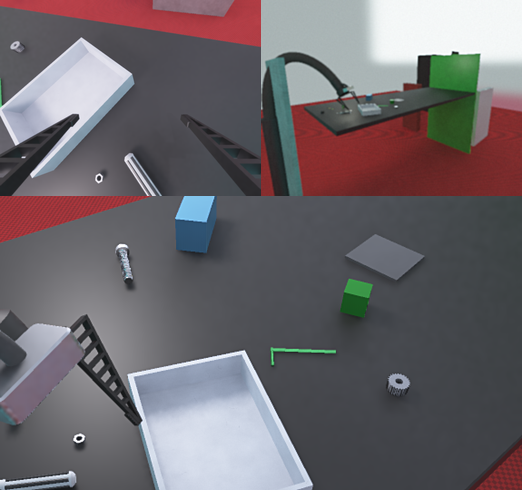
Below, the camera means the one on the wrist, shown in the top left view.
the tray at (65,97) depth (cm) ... 19.5
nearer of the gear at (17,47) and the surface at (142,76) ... surface at (142,76)
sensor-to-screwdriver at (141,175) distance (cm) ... 12.9
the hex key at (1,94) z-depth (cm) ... 22.2
